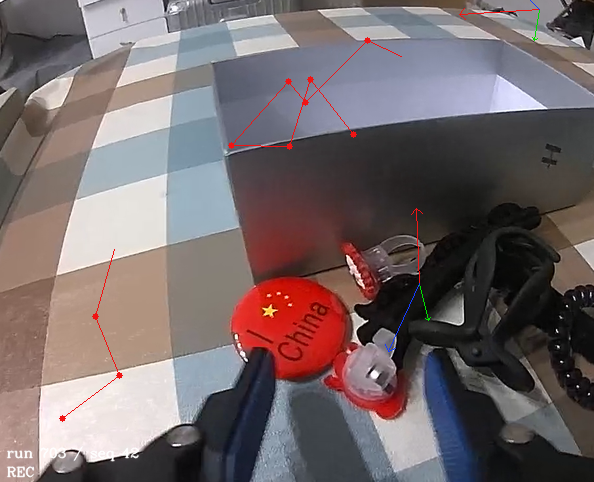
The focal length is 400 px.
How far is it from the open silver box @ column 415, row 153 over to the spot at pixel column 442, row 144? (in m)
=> 0.011 m
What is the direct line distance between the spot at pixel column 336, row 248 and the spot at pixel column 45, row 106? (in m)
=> 0.371 m
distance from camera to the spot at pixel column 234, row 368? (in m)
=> 0.141 m
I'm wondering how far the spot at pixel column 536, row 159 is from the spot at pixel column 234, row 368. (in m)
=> 0.155 m
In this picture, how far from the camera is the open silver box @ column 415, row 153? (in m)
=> 0.138 m
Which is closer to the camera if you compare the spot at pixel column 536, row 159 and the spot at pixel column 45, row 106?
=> the spot at pixel column 536, row 159
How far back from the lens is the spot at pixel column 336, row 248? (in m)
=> 0.160 m
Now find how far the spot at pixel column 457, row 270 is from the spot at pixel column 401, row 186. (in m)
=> 0.039 m
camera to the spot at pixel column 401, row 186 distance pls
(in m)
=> 0.146 m
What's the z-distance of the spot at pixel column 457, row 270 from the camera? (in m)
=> 0.145 m
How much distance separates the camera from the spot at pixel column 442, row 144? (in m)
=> 0.137 m
